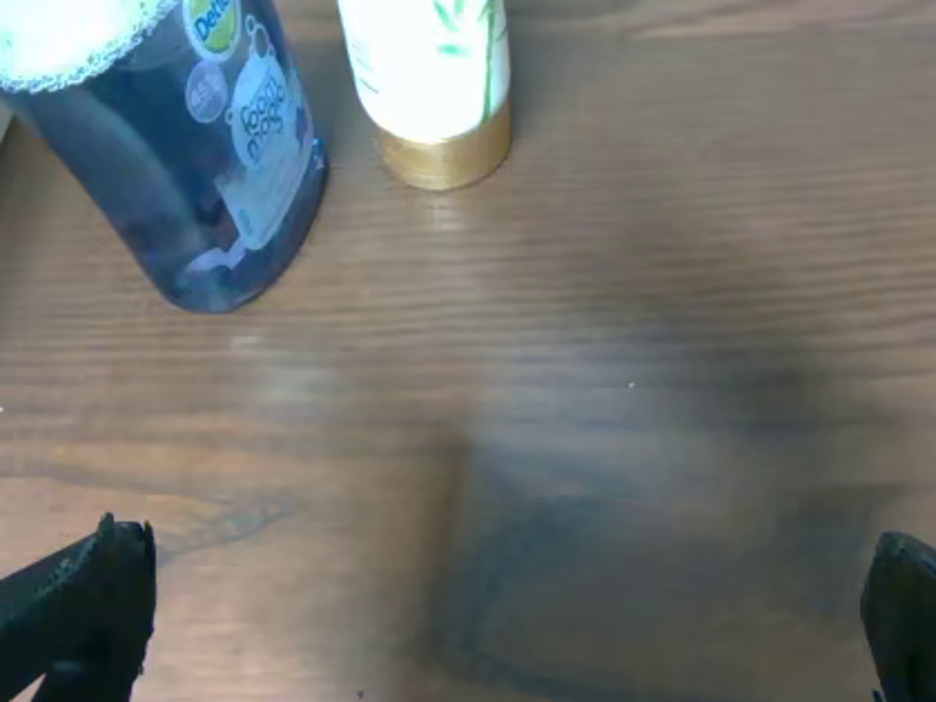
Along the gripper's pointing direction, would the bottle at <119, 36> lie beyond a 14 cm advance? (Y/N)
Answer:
N
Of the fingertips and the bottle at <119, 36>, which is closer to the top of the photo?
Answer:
the bottle at <119, 36>
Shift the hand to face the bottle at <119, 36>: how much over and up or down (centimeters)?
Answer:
8.2 cm left / 6.3 cm up
